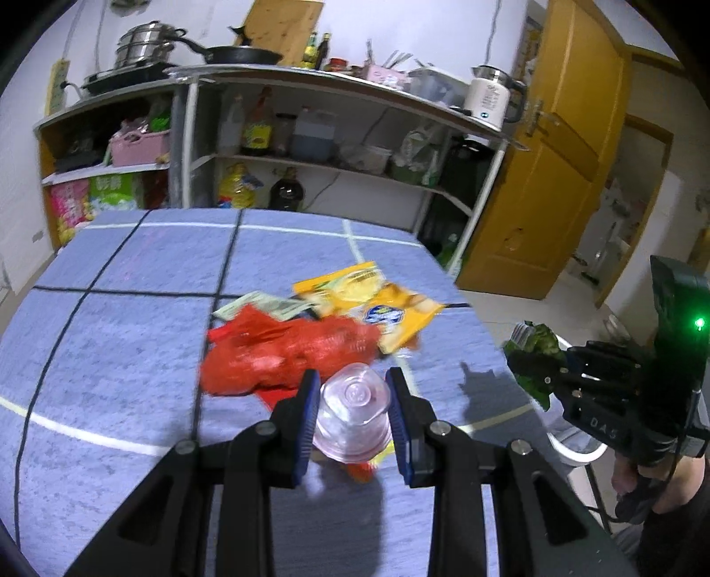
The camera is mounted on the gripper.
Does the gap between the lens and the yellow door located at [558, 177] exceed 51 centimeters? Answer yes or no. Yes.
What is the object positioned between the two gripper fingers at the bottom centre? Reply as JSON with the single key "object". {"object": "clear plastic cup"}
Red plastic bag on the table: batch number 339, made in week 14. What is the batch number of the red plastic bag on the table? The batch number of the red plastic bag is 339.
Looking at this photo, would you say the spot at [394, 186] is nearer to the camera than the spot at [225, 116]? Answer yes or no. No.
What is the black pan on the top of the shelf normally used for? It is normally used for frying or cooking food on a stove.
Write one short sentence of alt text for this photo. Two handheld grippers work around a blue-covered table with crumpled packaging on it, in a room with kitchen shelves.
